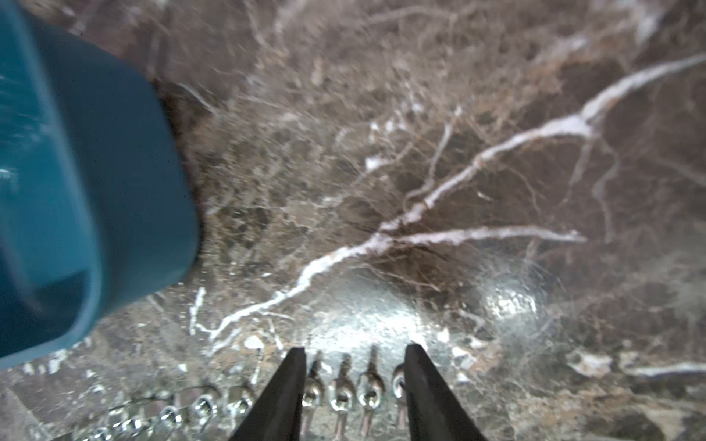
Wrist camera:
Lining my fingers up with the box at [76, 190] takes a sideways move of 0.11 meters to the left.
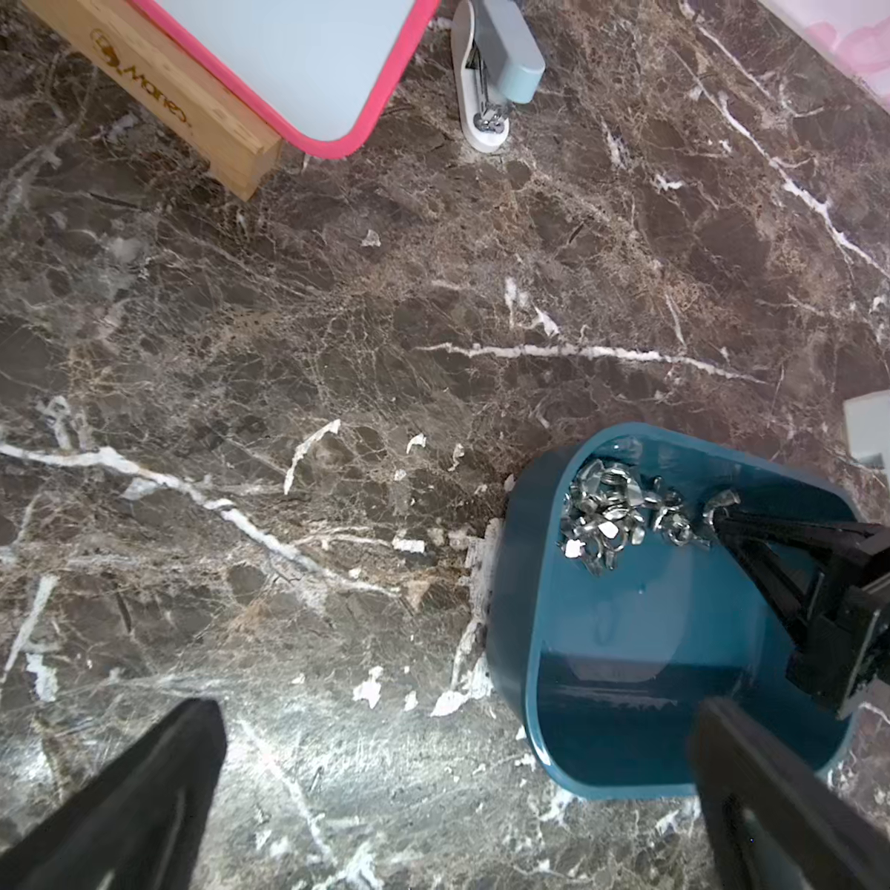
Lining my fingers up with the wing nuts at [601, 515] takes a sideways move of 0.09 meters to the right.
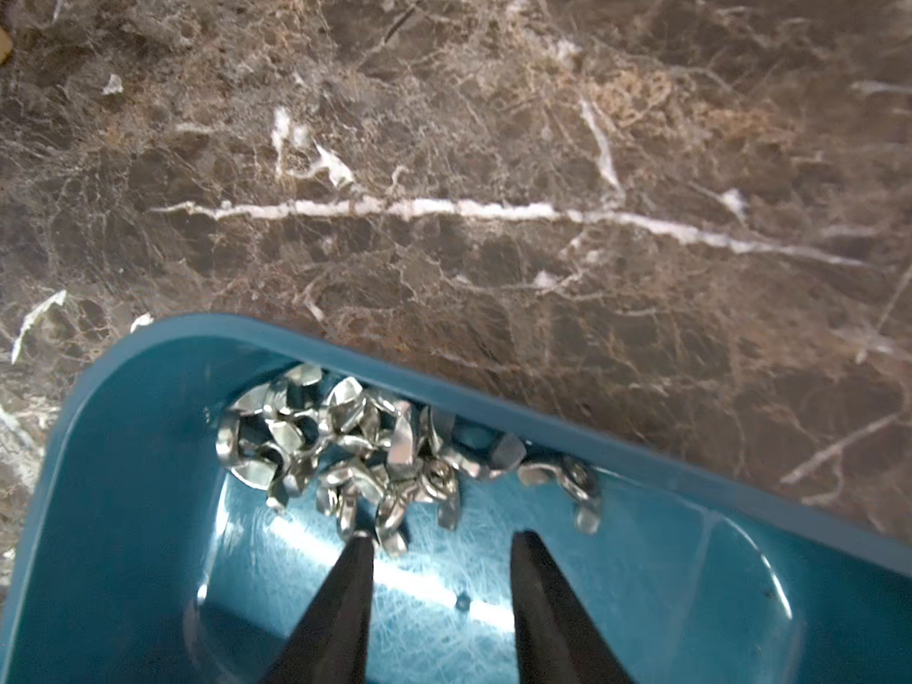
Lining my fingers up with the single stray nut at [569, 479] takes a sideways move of 0.05 meters to the right.
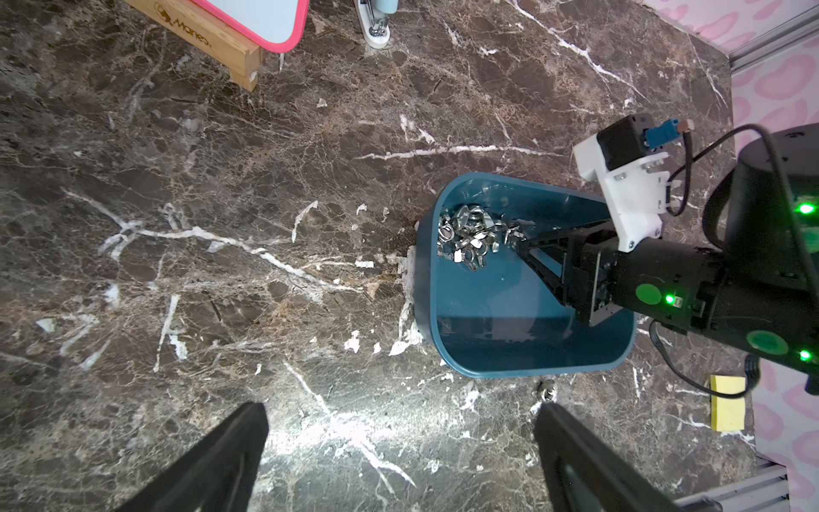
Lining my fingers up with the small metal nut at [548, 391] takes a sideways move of 0.17 meters to the right.
